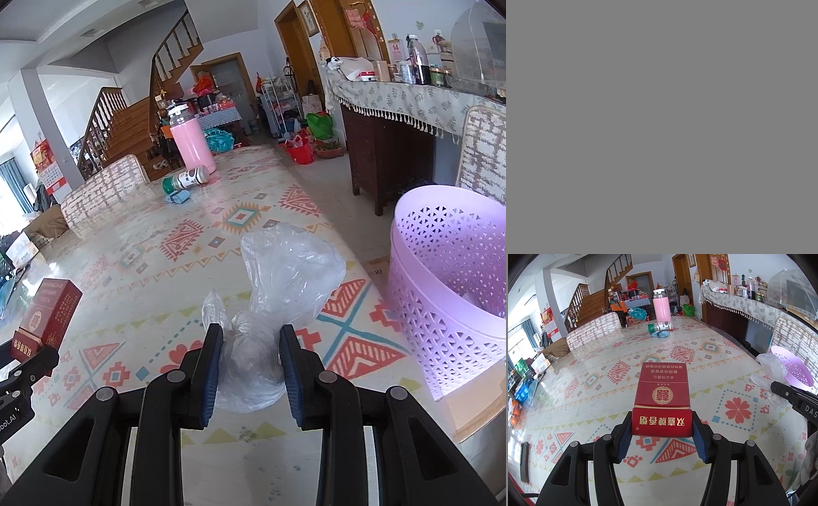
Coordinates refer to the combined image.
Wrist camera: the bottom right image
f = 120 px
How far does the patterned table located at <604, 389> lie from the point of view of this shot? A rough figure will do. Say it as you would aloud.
Twenty-seven centimetres.
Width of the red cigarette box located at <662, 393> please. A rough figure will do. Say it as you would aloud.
Five centimetres.
